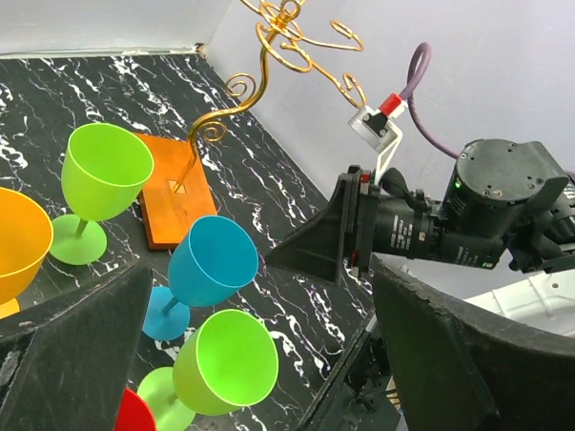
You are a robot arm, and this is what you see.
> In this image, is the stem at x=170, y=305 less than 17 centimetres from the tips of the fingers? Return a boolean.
false
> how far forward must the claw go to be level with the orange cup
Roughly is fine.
11 centimetres
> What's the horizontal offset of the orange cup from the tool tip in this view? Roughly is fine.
left: 21 centimetres
